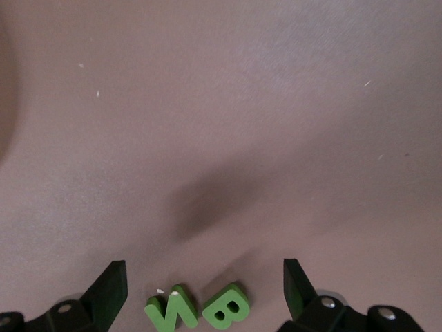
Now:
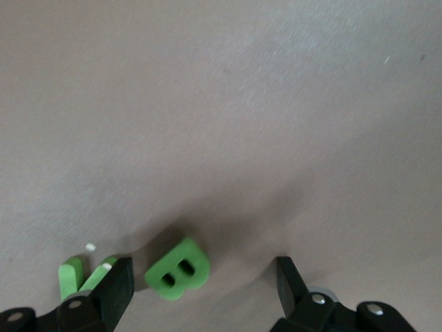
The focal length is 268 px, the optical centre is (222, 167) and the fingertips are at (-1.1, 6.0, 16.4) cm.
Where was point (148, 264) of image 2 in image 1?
[204, 304]
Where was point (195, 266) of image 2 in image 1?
[239, 305]
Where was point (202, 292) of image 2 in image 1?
[243, 321]
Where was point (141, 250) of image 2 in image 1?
[198, 293]
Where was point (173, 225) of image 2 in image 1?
[221, 275]
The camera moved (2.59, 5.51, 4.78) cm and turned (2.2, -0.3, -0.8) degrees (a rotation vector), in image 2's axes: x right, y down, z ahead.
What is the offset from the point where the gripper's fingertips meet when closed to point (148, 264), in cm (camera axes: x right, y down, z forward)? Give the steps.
Match in image 1: (204, 304)
Lens distortion: small
Corrected for the turn = (204, 304) rotated by (-2.2, 0.3, 0.8) degrees = (203, 317)
Shift in x = 203 - 148 = 55 px
Pixels from centre = 203 - 222 = -19 px
Depth = (focal length * move right - pixels from centre * move ahead) / shift = (268 * 2.59 - (-19) * 4.78) / 55 = (694.12 - (-90.82)) / 55 = 784.94 / 55 = 14.3 cm
Right of the camera = (x - centre x) * depth / focal length = (148 - 222) * 14.3 / 268 = -3.9 cm
Down from the camera = (y - centre y) * depth / focal length = (264 - 167) * 14.3 / 268 = 5.2 cm
Offset = (right, down, depth) - fingertips = (-3.9, 5.2, 14.3) - (-1.1, 6.0, 16.4) = (-2.8, -0.8, -2.1) cm
If I closed now, would that point be between the fingertips? maybe
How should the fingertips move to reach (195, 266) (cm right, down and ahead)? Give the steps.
Match in image 1: (239, 305)
Lens distortion: small
Corrected for the turn = (239, 305) rotated by (-2.2, 0.3, 0.8) degrees = (239, 319)
Shift in y = 319 - 266 = 53 px
Pixels from centre = 319 - 167 = 152 px
Depth = (focal length * move down - pixels from centre * move ahead) / shift = (268 * 5.51 - 152 * 4.78) / 53 = (1476.68 - 726.56) / 53 = 750.12 / 53 = 14.2 cm
Right of the camera = (x - centre x) * depth / focal length = (195 - 222) * 14.2 / 268 = -1.4 cm
Down from the camera = (y - centre y) * depth / focal length = (266 - 167) * 14.2 / 268 = 5.2 cm
Offset = (right, down, depth) - fingertips = (-1.4, 5.2, 14.2) - (-1.1, 6.0, 16.4) = (-0.3, -0.8, -2.2) cm
If I closed now, would that point be between the fingertips? yes
